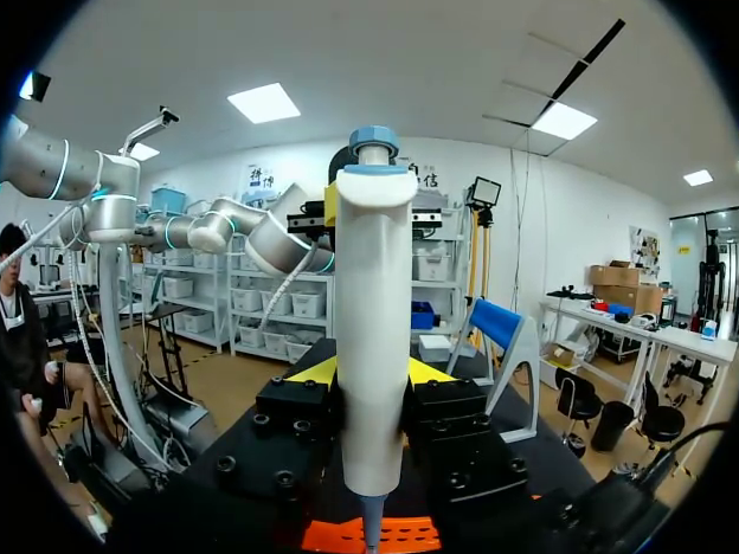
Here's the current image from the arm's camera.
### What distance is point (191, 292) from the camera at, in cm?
281.2 cm.

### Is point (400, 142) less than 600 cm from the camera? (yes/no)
Yes.

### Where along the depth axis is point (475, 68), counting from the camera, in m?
1.284 m.

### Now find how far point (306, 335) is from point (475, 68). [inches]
114.6 in.

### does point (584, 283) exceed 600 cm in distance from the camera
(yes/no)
No.

